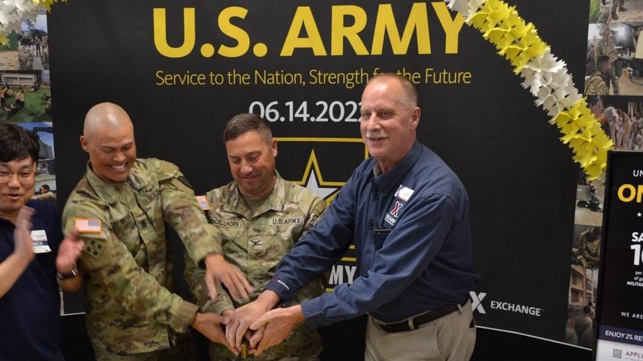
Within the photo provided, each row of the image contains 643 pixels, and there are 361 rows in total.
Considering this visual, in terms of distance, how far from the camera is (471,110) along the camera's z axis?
3.17m

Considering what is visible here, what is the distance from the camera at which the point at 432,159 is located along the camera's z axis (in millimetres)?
2587

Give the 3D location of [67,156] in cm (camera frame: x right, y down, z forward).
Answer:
(-124, -12, 333)

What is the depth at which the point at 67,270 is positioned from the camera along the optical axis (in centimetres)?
241

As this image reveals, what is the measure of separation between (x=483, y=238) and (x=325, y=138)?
0.86 meters

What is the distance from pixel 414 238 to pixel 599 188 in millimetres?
972

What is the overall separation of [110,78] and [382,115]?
149cm

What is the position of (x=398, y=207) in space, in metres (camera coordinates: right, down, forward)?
(0.28, 0.10, 2.53)

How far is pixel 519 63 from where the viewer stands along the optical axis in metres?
2.81

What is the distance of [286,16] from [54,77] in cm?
115

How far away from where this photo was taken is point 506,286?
3.19m

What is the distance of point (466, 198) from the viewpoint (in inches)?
100.0

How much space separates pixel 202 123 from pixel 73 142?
25.1 inches

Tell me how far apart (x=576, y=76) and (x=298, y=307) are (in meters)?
1.54

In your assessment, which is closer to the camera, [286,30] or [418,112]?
[418,112]

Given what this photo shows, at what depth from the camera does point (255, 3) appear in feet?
10.8

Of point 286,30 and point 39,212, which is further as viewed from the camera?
point 286,30

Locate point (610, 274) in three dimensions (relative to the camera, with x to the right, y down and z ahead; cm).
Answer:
(98, 32, 241)

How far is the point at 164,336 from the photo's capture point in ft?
8.91

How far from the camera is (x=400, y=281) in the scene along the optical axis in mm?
2380

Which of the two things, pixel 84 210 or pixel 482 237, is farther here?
pixel 482 237
